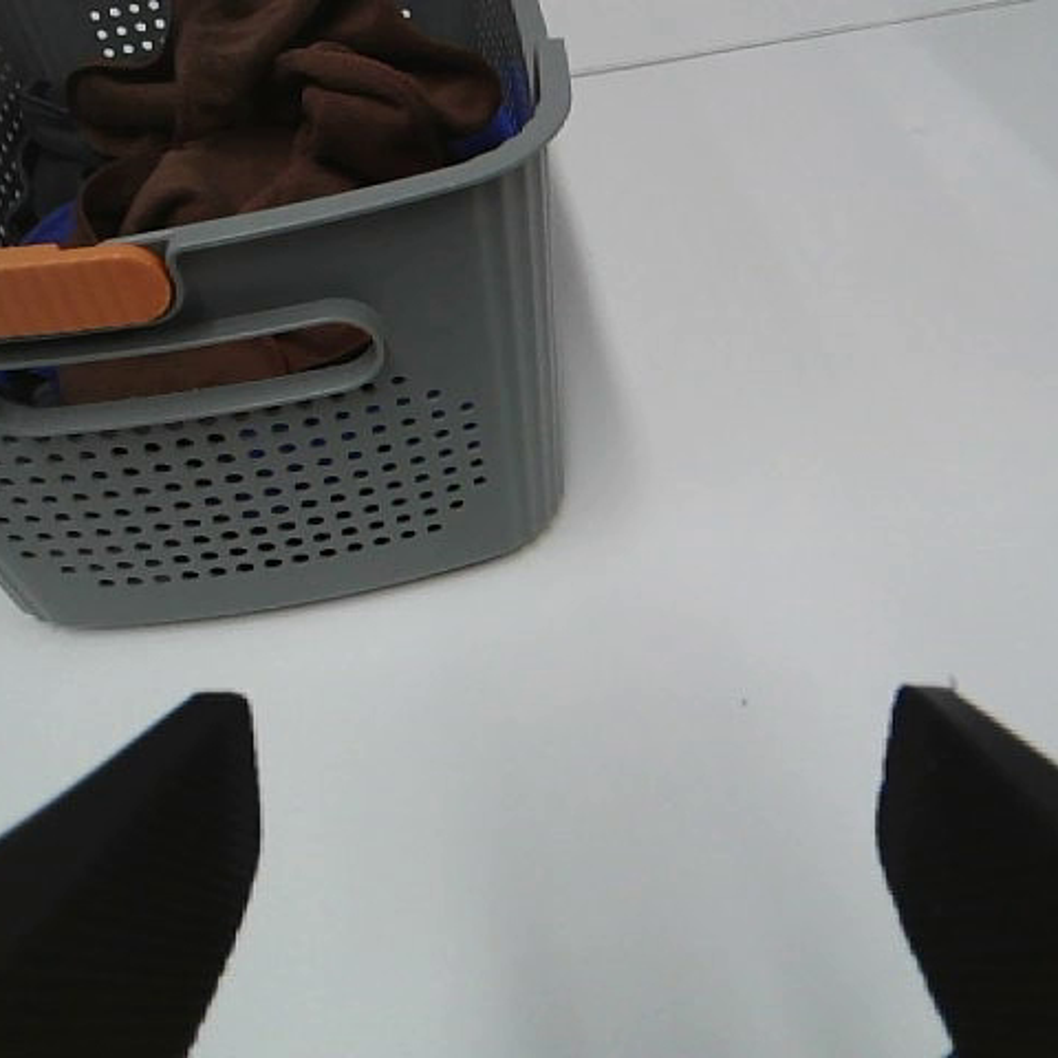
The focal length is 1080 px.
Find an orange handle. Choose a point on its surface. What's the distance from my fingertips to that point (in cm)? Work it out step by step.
Where the fingertips would meet: at (565, 766), depth ~ 12.1 cm
Orange handle: at (9, 292), depth ~ 28.5 cm
Ahead = object depth - fingertip depth = 28.5 - 12.1 = 16.4 cm
Right of the fingertips ~ -14.4 cm
Down from the fingertips ~ -8.1 cm
Straight-line distance = sqrt(ahead**2 + right**2 + down**2) = sqrt(16.4**2 + (-14.4)**2 + (-8.1)**2) = 23.3 cm
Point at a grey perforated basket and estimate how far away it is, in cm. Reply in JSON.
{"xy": [263, 483], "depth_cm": 37.1}
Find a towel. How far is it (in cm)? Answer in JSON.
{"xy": [287, 122], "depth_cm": 45.6}
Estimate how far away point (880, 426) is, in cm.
48.8
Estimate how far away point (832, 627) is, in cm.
42.0
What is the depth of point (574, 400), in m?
0.51
